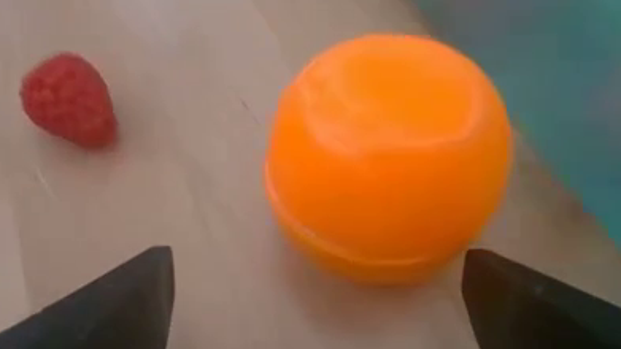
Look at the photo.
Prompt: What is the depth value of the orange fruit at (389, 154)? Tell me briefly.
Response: About 9.7 centimeters from the camera.

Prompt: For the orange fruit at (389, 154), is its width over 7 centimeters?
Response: nope

